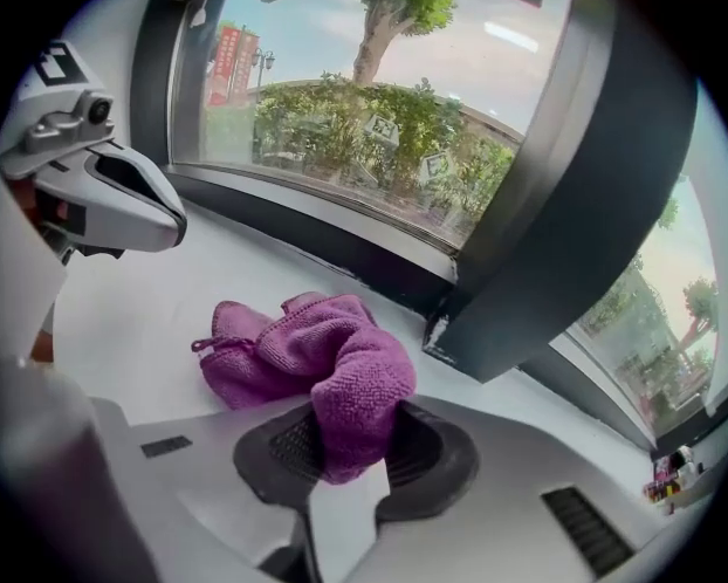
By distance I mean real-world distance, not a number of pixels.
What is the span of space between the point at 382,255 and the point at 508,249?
106 mm

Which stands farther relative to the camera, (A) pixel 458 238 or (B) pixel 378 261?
(A) pixel 458 238

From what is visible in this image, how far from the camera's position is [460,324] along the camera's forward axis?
4.64 inches

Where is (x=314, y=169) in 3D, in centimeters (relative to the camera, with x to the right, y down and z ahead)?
(-7.5, -18.9, 23.8)

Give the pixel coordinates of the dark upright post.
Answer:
(572, 217)

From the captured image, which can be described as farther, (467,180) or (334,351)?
(467,180)

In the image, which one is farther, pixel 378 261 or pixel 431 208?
pixel 431 208

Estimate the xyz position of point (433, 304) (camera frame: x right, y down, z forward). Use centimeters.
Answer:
(7.0, 1.3, 17.2)

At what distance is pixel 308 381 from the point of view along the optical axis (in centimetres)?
10.7

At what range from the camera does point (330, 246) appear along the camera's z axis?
0.610 feet

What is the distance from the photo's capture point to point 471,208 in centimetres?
18.2

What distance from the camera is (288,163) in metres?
0.246

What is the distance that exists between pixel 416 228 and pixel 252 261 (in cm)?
20.3

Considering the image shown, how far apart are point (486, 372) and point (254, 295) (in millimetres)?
222

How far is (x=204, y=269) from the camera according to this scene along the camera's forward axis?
15.2 cm

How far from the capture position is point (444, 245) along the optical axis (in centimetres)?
21.0

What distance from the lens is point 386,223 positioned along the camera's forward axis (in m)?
0.221

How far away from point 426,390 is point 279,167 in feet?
1.236
